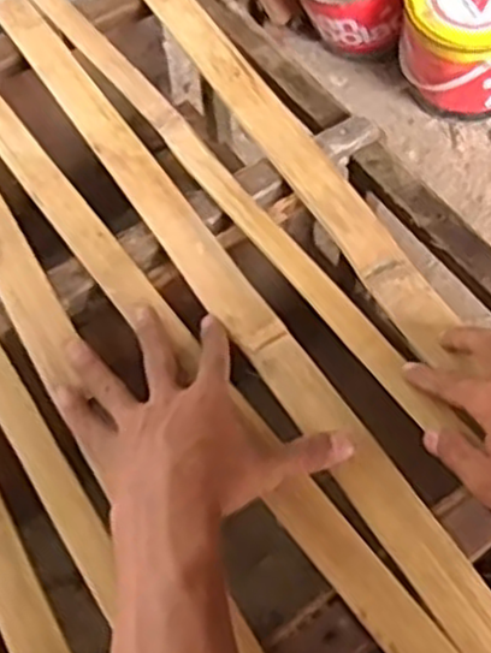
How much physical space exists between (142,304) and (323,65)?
644mm

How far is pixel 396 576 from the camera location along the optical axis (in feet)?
1.685

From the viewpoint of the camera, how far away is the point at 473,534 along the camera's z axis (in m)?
0.544

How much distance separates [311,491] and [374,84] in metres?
0.712

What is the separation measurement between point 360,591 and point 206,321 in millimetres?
204

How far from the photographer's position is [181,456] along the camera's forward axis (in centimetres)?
46.8

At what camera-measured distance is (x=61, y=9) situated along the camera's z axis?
0.793 meters

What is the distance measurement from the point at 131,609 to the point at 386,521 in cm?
19.1

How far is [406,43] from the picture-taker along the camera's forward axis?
1.009 meters

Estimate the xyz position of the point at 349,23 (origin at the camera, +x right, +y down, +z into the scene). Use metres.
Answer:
(0.124, -0.363, 1.033)

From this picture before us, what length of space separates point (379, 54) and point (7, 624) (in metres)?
0.847

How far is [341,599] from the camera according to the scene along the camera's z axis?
513 mm

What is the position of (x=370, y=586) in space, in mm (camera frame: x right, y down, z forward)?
(71, 146, 510)

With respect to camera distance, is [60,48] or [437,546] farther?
[60,48]

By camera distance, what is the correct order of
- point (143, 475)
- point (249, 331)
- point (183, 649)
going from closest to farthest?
point (183, 649) → point (143, 475) → point (249, 331)

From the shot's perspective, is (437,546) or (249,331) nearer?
(437,546)

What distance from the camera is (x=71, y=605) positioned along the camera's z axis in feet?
1.705

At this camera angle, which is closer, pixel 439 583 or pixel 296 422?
pixel 439 583

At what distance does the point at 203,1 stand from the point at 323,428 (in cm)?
45.1

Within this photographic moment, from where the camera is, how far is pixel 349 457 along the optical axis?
0.539 m

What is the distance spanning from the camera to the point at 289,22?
1.140 m

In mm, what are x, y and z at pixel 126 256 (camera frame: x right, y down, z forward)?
(-83, -50, 636)

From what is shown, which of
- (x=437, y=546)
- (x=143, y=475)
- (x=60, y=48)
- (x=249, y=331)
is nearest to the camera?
(x=143, y=475)
